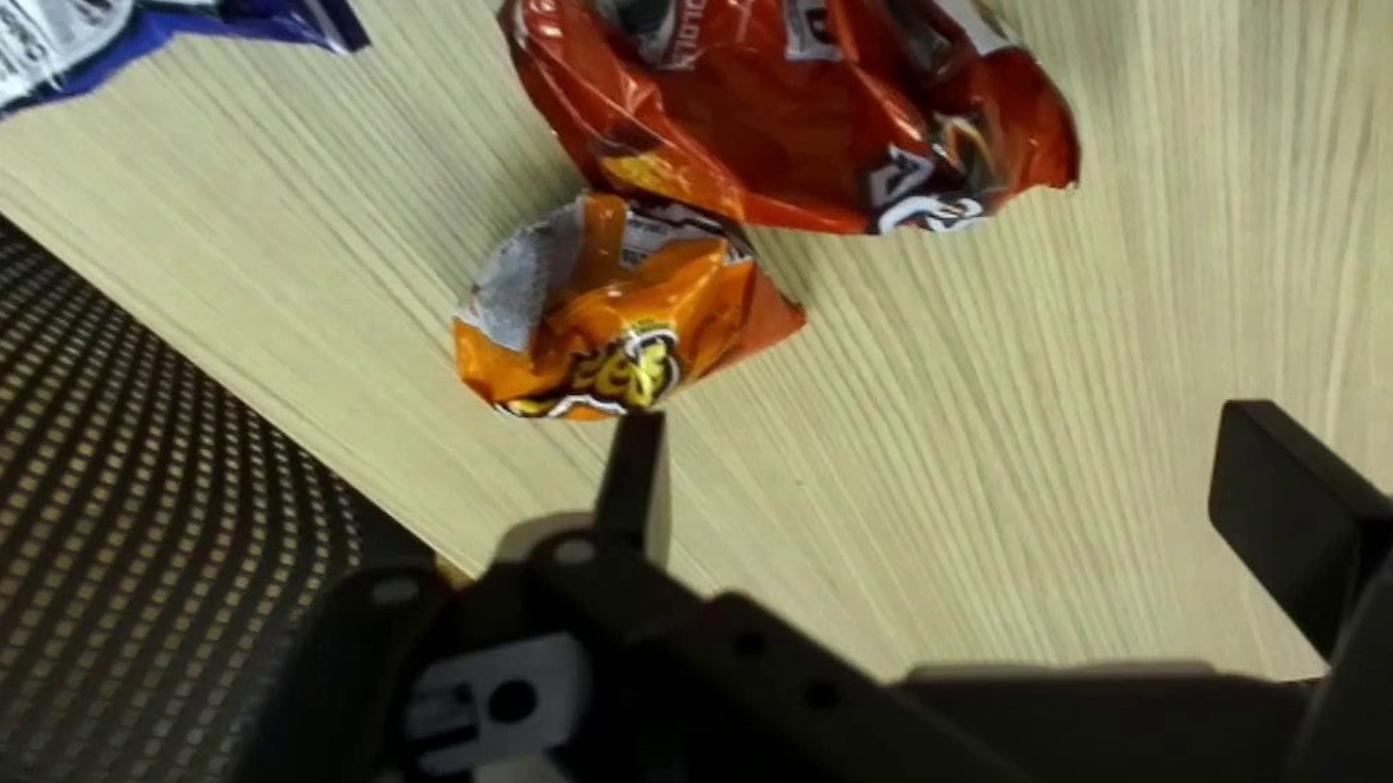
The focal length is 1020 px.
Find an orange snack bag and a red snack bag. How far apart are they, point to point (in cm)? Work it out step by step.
Orange snack bag: at (621, 303), depth ≈ 26.3 cm
Red snack bag: at (775, 77), depth ≈ 24.9 cm
Difference in the image plane ≈ 6.8 cm
Depth difference = 26.3 - 24.9 = 1.4 cm
Total distance = sqrt(difference in the image plane^2 + depth difference^2) = sqrt(6.8^2 + 1.4^2) = 6.9 cm
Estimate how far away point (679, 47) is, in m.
0.243
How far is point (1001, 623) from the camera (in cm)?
53.6
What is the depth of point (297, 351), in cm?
38.2
